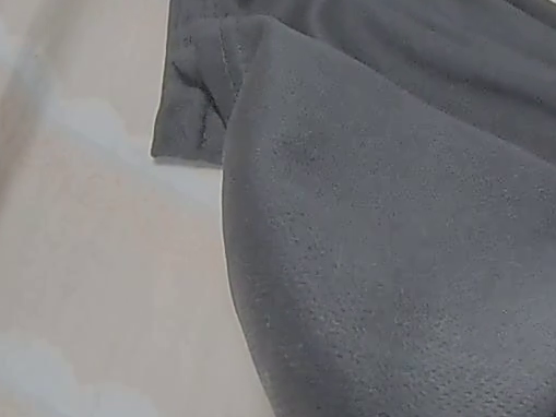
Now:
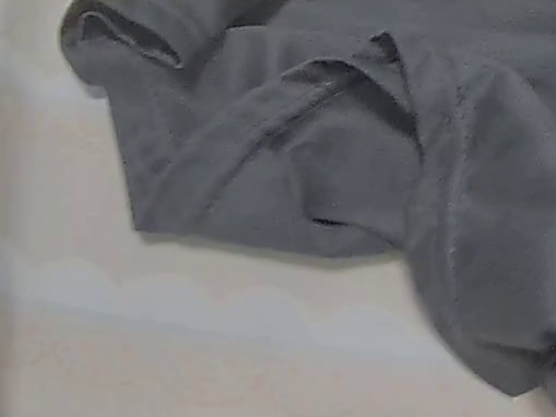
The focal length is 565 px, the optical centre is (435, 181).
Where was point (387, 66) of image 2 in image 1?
[407, 42]
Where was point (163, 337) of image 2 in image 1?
[150, 186]
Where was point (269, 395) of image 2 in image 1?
[216, 259]
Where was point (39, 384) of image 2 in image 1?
[39, 185]
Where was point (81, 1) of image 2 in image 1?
out of view
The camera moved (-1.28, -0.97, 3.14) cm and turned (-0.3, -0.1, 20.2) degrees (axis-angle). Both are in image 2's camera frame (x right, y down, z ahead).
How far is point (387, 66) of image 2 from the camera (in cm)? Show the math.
In image 1: (407, 42)
Lens distortion: small
With the camera's turn undone = (407, 42) rotated by (0.3, 0.1, -20.2) degrees = (361, 57)
Shift in x = 361 - 387 = -26 px
Pixels from centre = 361 - 435 = -74 px
Depth = (focal length * move right - pixels from centre * move ahead) / shift = (565 * (-1.28) - (-74) * 3.14) / (-26) = (-723.2 - (-232.36)) / (-26) = -490.84 / (-26) = 18.9 cm
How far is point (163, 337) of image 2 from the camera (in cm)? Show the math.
In image 1: (150, 186)
Lens distortion: too large to triangulate
Depth by eye ≈ 14.1 cm
